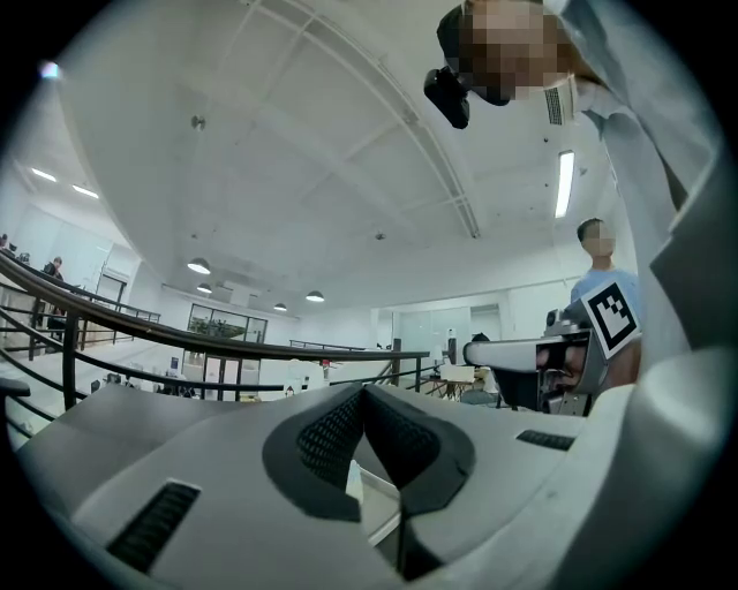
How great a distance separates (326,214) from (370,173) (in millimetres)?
1311

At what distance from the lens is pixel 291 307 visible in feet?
22.335

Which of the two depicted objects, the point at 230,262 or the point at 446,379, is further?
the point at 230,262

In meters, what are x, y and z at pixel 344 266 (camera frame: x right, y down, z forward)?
(-0.742, -0.821, 5.200)

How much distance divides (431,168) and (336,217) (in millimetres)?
2025

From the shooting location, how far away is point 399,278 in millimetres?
4279

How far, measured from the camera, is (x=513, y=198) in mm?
2260

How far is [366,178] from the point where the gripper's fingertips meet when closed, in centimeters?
302.2

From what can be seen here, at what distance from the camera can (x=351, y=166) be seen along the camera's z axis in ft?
7.410

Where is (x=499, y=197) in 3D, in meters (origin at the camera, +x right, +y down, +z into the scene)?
(2.228, -1.641, 2.333)

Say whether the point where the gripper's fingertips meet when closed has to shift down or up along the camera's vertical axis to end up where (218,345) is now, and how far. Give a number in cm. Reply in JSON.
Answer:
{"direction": "down", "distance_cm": 17.8}

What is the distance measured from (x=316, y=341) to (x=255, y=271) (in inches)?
125.47

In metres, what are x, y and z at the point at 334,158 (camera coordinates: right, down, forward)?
(-0.480, -1.933, 2.096)

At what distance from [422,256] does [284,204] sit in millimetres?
3211

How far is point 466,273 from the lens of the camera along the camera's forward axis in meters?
3.360

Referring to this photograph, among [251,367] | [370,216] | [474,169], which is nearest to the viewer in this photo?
[474,169]

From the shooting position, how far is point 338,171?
2265mm

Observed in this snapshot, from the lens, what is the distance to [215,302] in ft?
15.645

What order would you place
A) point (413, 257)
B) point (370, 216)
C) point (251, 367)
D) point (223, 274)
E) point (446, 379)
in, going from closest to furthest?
point (446, 379), point (370, 216), point (413, 257), point (223, 274), point (251, 367)

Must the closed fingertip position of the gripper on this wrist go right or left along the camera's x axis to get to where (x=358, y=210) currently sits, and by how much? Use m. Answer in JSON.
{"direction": "left", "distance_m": 0.214}

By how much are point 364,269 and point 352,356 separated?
3.941 metres

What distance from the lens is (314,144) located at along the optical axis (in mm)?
1879

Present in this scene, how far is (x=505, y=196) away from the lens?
227.6cm

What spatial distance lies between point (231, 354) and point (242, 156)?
2.992 meters

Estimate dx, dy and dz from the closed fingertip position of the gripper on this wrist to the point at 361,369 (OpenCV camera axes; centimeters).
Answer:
(-15.5, 148.2, 325.8)

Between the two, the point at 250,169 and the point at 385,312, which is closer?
the point at 250,169
